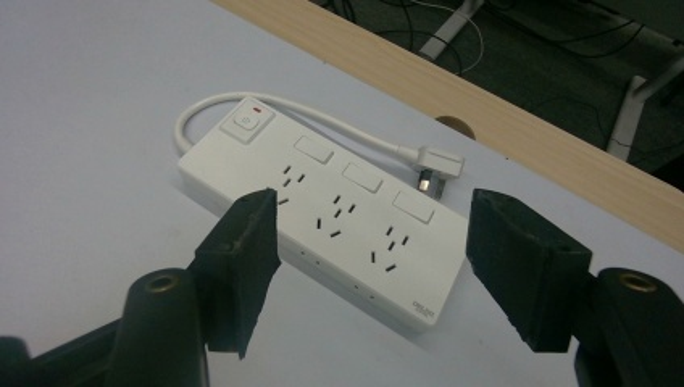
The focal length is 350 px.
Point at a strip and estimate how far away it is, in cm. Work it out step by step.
Position in the image: (323, 234)
Endpoints: (202, 137), (450, 286)
Apparent size = √((450 − 202)² + (286 − 137)²) = 289 px
Real size ≈ 21.0 cm
Depth = focal length × real size / apparent size = 350 × 21.0 / 289 = 25.4 cm
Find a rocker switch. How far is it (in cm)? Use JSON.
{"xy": [246, 123], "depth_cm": 27.6}
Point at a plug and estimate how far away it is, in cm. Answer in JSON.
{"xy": [439, 165], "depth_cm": 27.0}
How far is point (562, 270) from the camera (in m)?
0.07
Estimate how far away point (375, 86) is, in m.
0.38
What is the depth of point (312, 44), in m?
0.40
